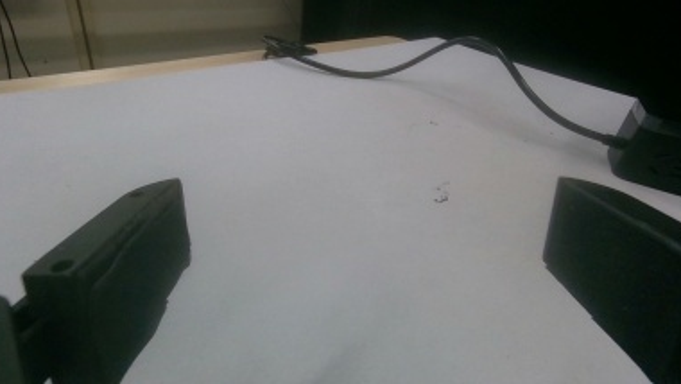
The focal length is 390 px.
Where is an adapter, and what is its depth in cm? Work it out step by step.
Position in the image: (662, 160)
Opposite edges: (649, 186), (673, 122)
Size in the image = √((673 - 649)² + (186 - 122)²) = 68 px
Physical size ≈ 5.2 cm
Depth = focal length × physical size / size in the image = 390 × 5.2 / 68 = 29.8 cm
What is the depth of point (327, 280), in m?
0.200
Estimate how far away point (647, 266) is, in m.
0.064
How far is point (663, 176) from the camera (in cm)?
30.1
